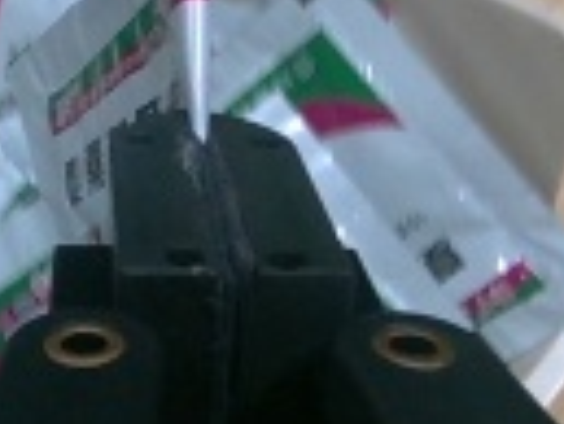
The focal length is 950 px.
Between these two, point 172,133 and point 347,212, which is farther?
point 347,212

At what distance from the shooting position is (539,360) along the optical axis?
0.615 ft

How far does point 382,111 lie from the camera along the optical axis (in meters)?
0.178

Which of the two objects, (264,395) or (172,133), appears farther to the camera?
(172,133)

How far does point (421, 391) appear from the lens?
0.073 m

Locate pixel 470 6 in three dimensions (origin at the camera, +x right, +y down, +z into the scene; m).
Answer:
(0.030, -0.034, 0.164)

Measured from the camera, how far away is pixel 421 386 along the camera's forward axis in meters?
0.074

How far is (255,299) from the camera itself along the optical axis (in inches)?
3.16

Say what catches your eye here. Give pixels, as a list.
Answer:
- white sachet (128, 45)

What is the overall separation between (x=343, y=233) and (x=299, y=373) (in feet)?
0.334

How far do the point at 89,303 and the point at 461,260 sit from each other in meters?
0.109

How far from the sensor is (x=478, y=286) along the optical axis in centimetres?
18.8

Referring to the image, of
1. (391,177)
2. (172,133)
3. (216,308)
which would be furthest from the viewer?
(391,177)

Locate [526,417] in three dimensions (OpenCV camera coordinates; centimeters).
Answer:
(1.6, 1.4, 7.1)

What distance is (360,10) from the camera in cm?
17.1

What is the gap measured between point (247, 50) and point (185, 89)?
0.222ft

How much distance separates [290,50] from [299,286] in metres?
0.102

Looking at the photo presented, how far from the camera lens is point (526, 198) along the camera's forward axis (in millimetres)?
182
